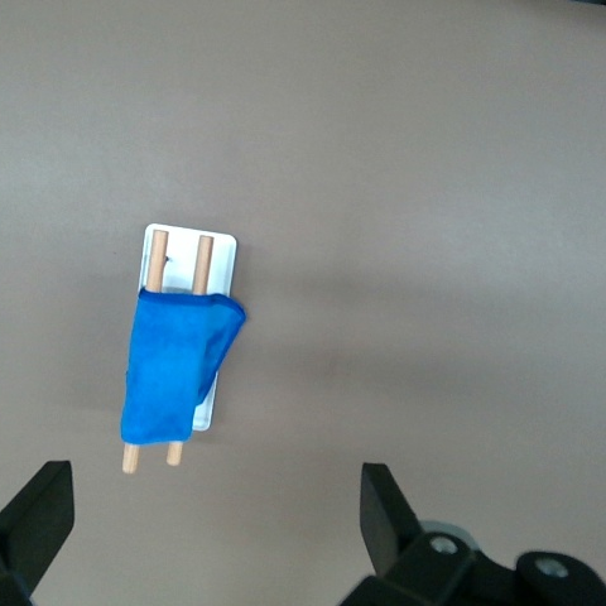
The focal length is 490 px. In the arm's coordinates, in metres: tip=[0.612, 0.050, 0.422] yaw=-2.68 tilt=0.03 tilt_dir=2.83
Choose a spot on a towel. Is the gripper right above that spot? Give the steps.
Towel: at (174, 366)
Where the gripper would land: (230, 323)
Offset right in the picture ≈ -0.054 m
Offset up in the picture ≈ -0.028 m
Picture right, in the arm's axes = (cos(yaw), sin(yaw)) = (cos(-2.68), sin(-2.68)) = (-0.895, -0.445)
Picture up, in the arm's axes = (-sin(yaw), cos(yaw)) = (0.445, -0.895)
Move = offset right · picture right + offset up · picture up = -0.054 · (-0.895, -0.445) + (-0.028) · (0.445, -0.895) = (0.036, 0.049) m
New position = tip + move = (0.612, 0.050) + (0.036, 0.049) = (0.648, 0.099) m
Distance to move = √(0.036² + 0.049²) = 0.061 m
Lined up (within 0.02 m)? 0.061 ≥ 0.02, so no
